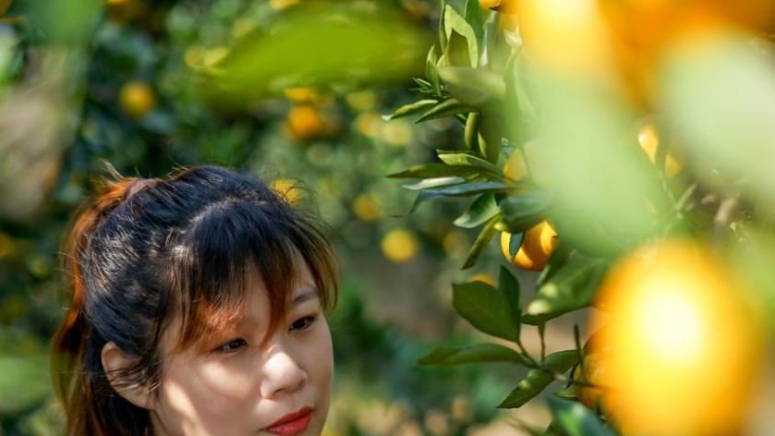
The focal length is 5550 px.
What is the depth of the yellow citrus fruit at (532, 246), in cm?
243.0
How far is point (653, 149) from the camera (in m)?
2.355
